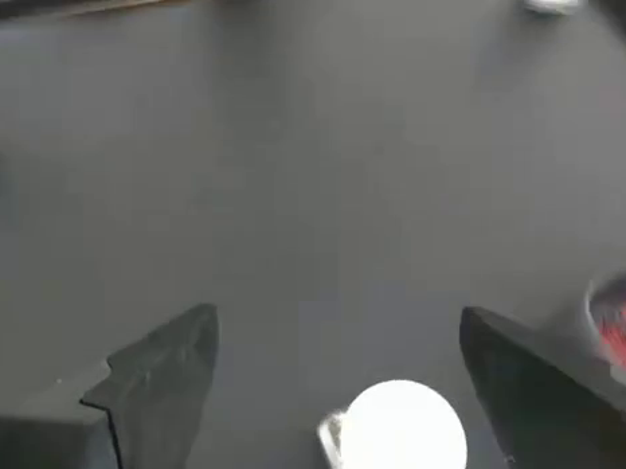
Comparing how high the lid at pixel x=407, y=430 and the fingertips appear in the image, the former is lower.
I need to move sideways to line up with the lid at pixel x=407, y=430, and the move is 0.029 m right.
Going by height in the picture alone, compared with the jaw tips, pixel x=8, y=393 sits lower.
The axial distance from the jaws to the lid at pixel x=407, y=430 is 0.029 m.
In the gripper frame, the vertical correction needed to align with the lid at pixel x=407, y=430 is 0.063 m down.
